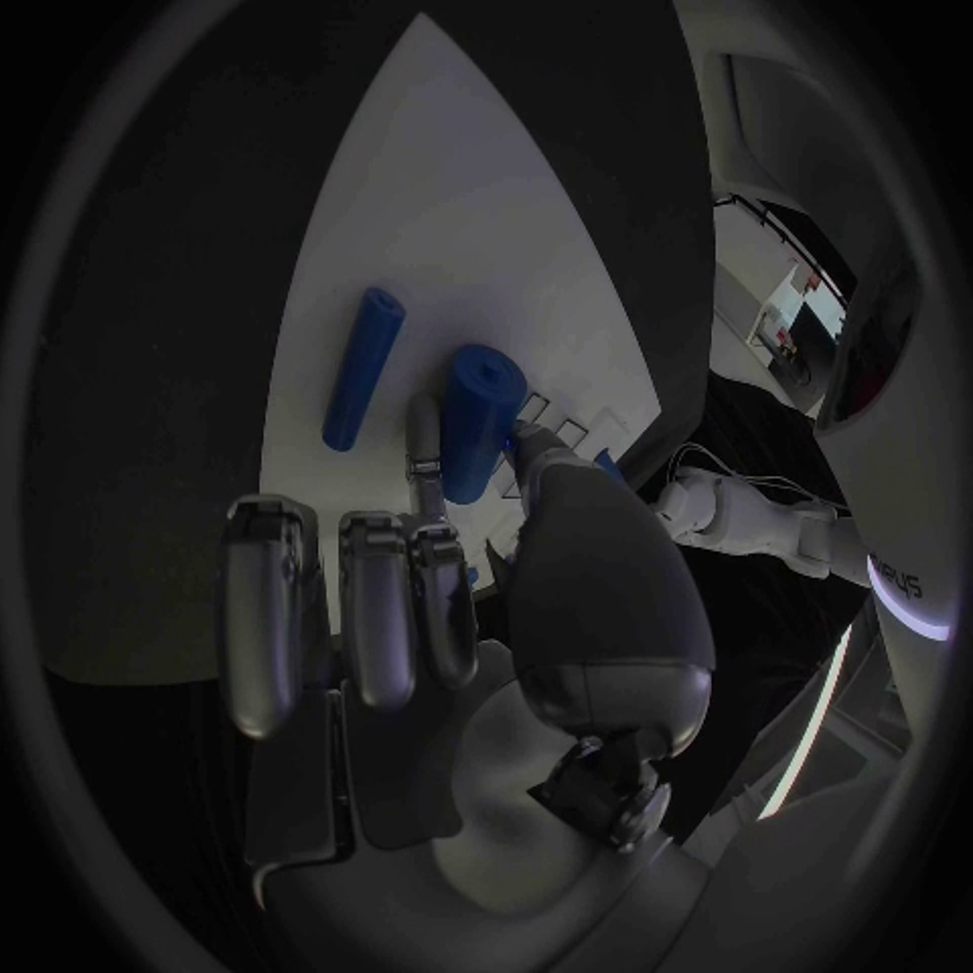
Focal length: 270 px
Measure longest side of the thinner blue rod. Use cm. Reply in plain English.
I make the thinner blue rod about 5.0 cm.
